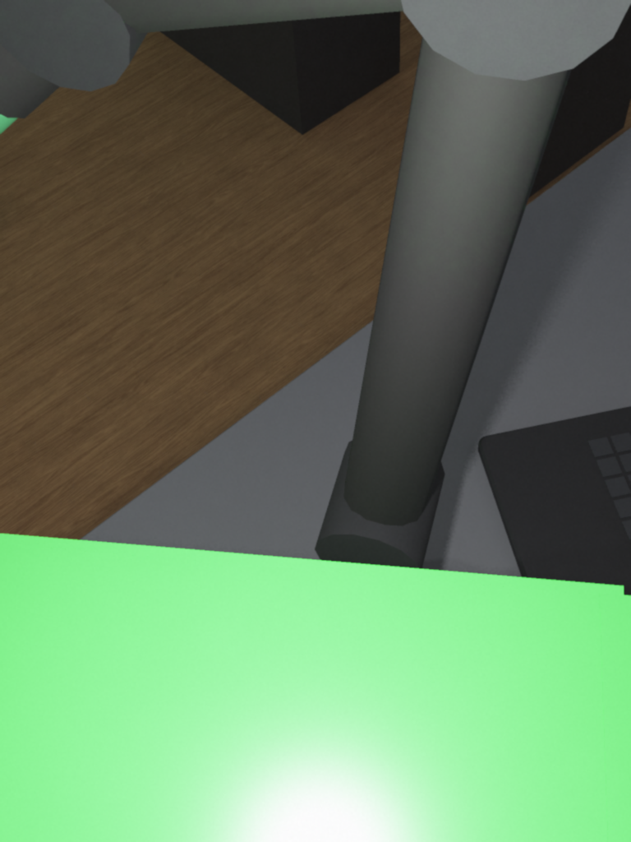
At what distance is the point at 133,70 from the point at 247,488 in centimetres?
194.1

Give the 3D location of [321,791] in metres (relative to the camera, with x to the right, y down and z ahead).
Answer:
(0.002, 0.111, 0.302)

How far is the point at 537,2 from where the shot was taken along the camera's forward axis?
271 millimetres

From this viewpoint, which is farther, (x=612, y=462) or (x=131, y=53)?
(x=612, y=462)

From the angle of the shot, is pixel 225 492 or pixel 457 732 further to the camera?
pixel 225 492

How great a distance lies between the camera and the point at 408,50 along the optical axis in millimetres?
2466

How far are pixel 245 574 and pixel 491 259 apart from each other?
0.152m

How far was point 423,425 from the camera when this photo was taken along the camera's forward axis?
481 mm

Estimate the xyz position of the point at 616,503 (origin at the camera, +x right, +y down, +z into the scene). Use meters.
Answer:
(0.236, 0.065, 0.786)

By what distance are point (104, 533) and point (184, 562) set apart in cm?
48.6

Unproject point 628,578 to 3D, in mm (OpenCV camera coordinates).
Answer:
(235, 118, 752)

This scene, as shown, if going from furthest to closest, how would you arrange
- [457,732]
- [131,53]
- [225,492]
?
[225,492]
[131,53]
[457,732]

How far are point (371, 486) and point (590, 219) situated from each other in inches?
21.34

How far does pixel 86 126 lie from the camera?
2384mm

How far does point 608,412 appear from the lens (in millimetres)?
834

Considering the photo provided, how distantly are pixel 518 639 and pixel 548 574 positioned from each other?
1.475 feet

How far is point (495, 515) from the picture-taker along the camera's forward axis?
801 mm

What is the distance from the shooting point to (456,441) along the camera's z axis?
2.761 feet

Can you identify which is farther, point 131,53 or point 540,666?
point 131,53

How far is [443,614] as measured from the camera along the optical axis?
0.330 meters

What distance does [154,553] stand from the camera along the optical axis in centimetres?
34.9

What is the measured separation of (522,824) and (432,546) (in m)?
0.498

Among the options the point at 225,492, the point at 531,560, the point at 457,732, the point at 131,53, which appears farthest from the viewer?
the point at 225,492
